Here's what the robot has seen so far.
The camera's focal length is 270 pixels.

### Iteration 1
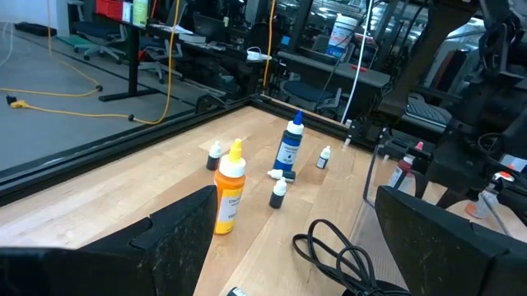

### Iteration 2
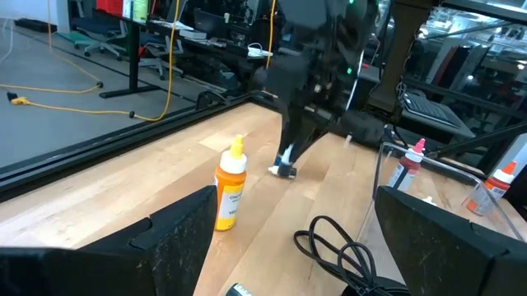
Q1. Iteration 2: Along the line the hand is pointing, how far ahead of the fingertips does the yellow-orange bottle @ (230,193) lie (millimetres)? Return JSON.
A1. {"answer_mm": 169}


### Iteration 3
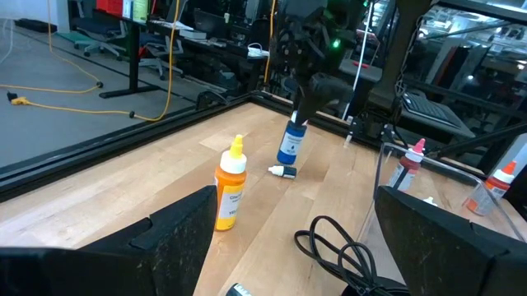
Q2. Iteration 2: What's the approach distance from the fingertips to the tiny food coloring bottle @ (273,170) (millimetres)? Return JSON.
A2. {"answer_mm": 343}

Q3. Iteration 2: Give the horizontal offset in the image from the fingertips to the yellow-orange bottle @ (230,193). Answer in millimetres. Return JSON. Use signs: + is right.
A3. {"right_mm": -50}

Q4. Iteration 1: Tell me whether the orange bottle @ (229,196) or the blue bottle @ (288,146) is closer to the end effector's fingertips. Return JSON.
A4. {"answer": "orange bottle"}

